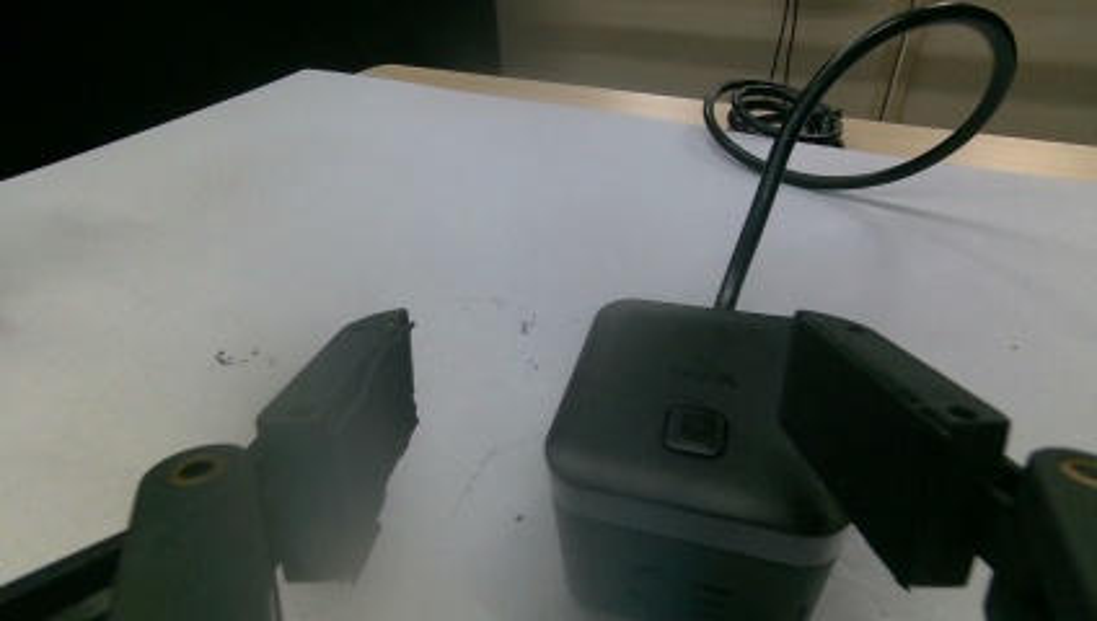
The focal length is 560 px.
Query: Looking at the square button, how wide is it?
Result: 1.2 centimeters
